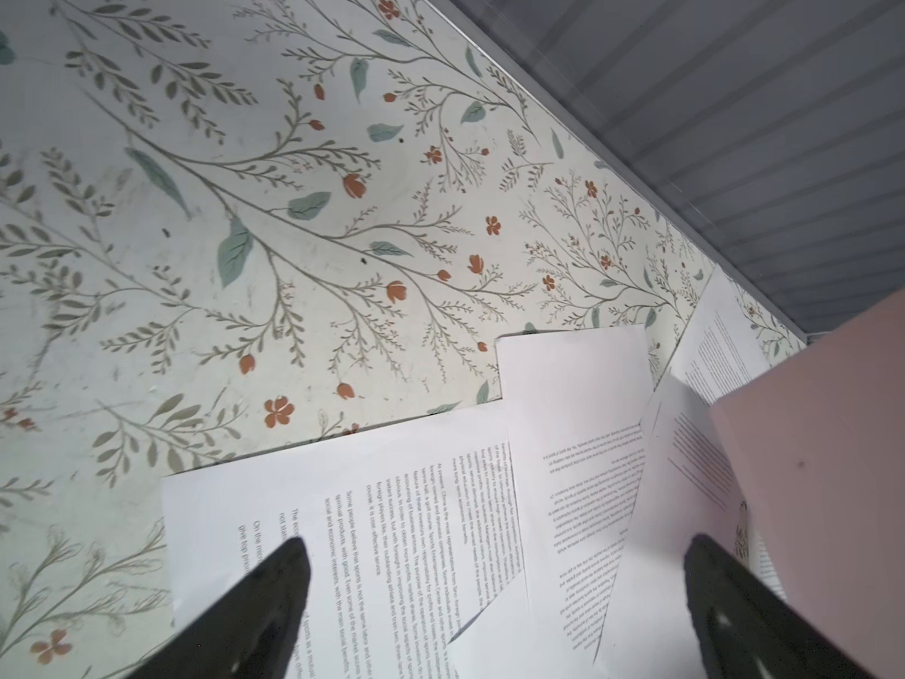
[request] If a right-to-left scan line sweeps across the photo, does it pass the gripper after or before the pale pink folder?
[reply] after
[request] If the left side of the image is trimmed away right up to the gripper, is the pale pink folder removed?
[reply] no
